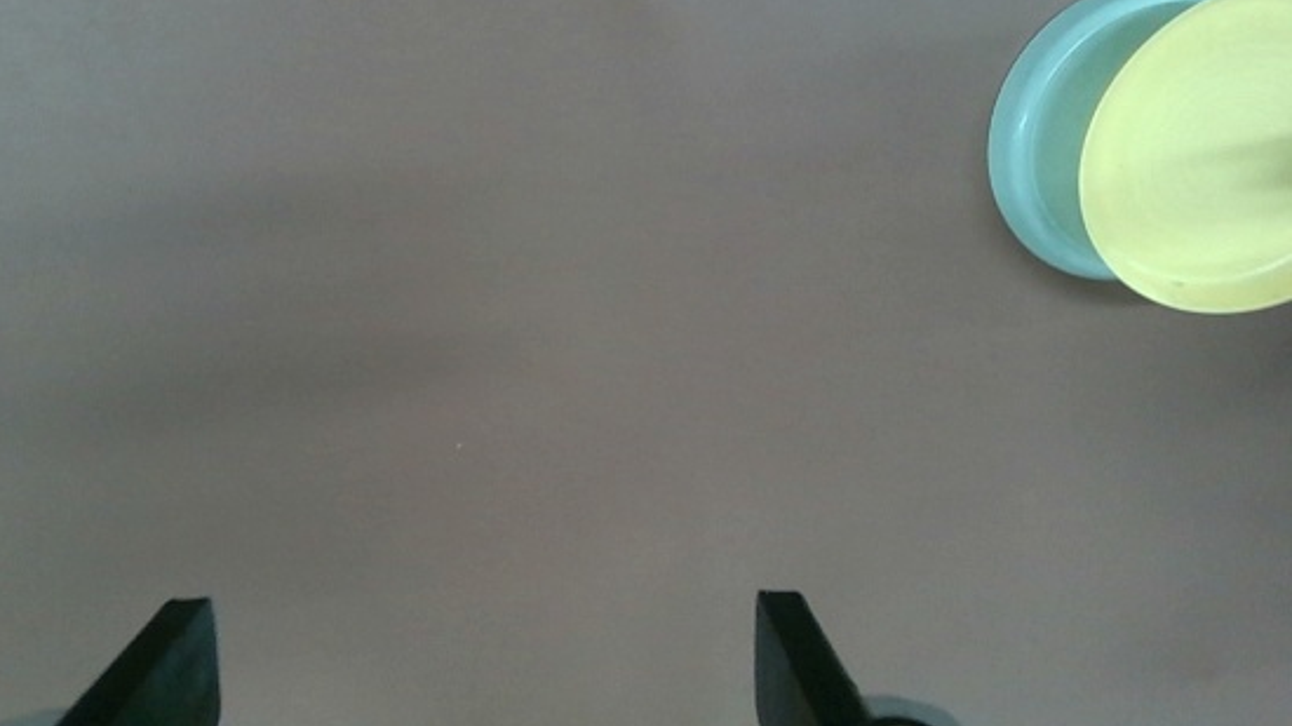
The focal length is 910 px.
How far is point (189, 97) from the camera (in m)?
0.541
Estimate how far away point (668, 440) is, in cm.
59.9
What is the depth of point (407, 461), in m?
0.605
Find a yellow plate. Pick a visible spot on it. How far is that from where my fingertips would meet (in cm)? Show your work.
Where the fingertips would meet: pixel (490, 610), depth ≈ 16.4 cm
Yellow plate: pixel (1185, 172), depth ≈ 43.2 cm
Forward = object depth - fingertip depth = 43.2 - 16.4 = 26.8 cm
Right of the fingertips ≈ 31.6 cm
Down from the fingertips ≈ -10.7 cm
Total distance = sqrt(forward^2 + right^2 + down^2) = sqrt(26.8^2 + 31.6^2 + (-10.7)^2) = 42.8 cm
